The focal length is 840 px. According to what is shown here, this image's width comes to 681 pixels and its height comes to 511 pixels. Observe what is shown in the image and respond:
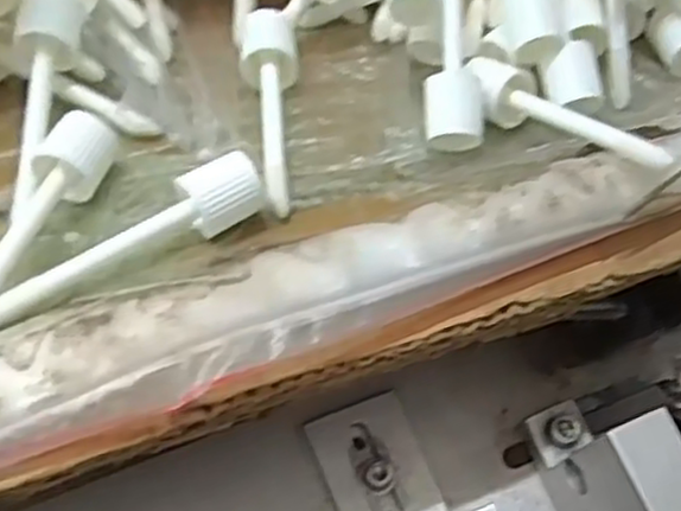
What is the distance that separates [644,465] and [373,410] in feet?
0.331

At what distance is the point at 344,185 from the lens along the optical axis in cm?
26.7

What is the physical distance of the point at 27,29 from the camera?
281mm

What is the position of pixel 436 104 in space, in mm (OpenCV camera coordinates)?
(31, -47, 273)

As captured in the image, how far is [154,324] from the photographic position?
217 mm

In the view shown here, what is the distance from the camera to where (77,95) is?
0.287 meters

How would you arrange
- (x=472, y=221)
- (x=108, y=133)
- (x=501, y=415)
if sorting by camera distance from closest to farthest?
(x=472, y=221) < (x=108, y=133) < (x=501, y=415)

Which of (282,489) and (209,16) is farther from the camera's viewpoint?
(209,16)

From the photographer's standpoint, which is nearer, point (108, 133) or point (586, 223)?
point (586, 223)

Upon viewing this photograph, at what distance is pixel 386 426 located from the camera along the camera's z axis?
29.1cm

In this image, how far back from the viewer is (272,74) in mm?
289

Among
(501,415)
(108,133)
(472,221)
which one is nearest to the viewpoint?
(472,221)

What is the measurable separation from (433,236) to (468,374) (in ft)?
0.314

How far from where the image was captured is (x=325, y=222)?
256 millimetres

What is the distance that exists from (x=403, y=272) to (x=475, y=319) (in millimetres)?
25

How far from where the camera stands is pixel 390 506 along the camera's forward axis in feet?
0.934

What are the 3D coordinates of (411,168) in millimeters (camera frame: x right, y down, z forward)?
(23, -27, 270)

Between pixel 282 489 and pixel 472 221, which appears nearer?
pixel 472 221

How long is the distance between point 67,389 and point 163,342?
0.082 feet

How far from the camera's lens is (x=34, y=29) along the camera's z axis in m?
0.281

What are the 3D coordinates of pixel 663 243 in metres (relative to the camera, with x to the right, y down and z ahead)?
(0.098, -0.004, 0.246)

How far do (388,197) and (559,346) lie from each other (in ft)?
0.329
